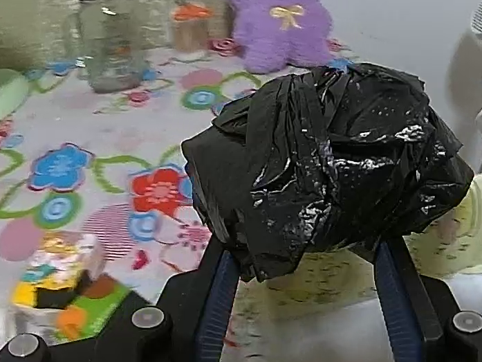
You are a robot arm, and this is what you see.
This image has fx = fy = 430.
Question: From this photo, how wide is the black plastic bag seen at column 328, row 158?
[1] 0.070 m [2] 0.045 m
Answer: 2

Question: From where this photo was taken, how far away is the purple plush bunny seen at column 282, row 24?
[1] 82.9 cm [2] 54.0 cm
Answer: 2

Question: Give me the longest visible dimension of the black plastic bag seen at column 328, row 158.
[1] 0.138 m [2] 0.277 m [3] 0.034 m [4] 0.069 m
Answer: 4

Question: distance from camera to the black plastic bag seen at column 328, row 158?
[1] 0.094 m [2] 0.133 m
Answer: 1

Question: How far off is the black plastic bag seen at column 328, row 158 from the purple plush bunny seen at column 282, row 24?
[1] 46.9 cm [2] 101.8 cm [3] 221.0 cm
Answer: 1

